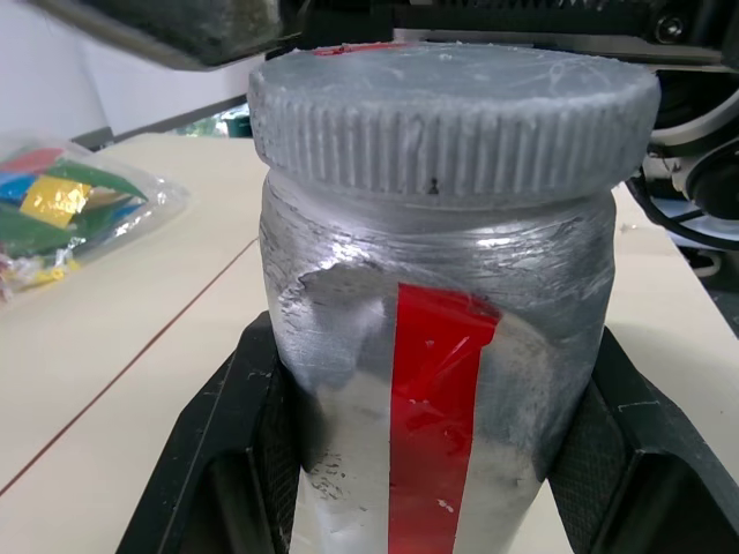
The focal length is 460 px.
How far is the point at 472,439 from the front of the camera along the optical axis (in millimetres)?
62

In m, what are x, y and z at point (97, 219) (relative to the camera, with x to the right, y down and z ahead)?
(-0.219, -0.047, 0.365)

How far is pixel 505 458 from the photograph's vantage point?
0.065 meters

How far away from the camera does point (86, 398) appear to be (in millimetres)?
264

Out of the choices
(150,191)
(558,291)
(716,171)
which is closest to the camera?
(558,291)

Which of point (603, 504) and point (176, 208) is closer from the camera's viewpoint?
point (603, 504)

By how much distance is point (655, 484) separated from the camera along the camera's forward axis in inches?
2.26

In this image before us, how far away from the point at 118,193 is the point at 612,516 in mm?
421

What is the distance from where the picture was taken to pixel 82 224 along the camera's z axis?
35.6 centimetres

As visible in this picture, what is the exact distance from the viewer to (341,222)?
5.5 cm

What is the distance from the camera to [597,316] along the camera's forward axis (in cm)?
6.1

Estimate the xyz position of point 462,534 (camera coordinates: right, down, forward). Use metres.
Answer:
(0.016, 0.043, 0.075)

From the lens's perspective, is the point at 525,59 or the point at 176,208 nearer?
the point at 525,59

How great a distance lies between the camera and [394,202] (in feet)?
0.169

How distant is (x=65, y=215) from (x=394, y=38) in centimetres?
36.0

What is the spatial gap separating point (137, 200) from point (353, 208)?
0.403 m

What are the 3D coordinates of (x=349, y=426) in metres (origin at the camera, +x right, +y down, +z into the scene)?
(-0.003, 0.021, 0.065)

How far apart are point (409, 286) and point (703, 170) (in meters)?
0.229

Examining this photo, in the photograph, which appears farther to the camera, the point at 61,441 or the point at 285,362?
the point at 61,441

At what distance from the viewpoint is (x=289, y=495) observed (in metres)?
0.074

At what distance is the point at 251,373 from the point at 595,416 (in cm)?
5.0

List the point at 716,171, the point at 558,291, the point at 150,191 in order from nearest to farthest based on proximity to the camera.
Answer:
1. the point at 558,291
2. the point at 716,171
3. the point at 150,191
